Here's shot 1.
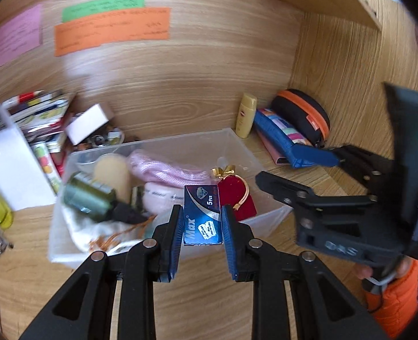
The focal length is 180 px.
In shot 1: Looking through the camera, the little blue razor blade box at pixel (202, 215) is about 117 millimeters away.
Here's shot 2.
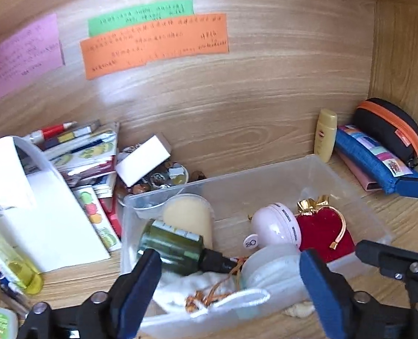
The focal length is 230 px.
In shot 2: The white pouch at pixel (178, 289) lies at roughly 157 millimeters from the camera.
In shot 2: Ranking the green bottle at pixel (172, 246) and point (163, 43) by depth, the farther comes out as point (163, 43).
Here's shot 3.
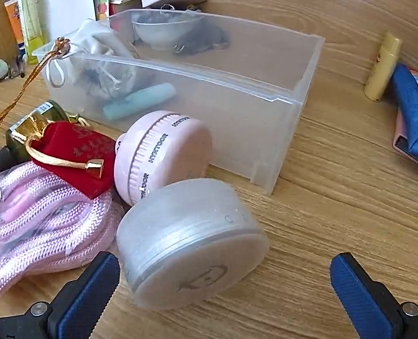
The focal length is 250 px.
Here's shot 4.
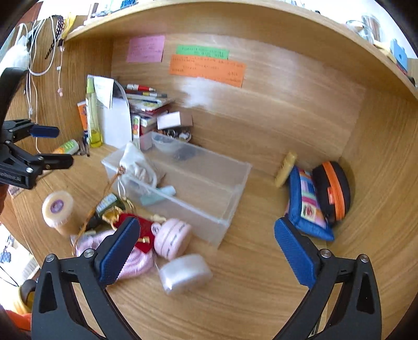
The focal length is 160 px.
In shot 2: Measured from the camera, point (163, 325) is 151 millimeters away.
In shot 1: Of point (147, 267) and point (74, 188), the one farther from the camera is point (74, 188).
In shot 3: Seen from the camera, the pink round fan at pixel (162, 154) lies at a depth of 117 millimeters.
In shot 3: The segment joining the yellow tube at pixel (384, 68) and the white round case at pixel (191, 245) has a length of 328 millimeters.
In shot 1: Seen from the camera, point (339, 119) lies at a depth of 293 millimeters.
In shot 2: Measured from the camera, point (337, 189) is 244 millimeters away.
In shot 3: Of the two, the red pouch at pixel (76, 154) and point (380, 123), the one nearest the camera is the red pouch at pixel (76, 154).
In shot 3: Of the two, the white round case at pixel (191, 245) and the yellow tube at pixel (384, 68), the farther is the yellow tube.
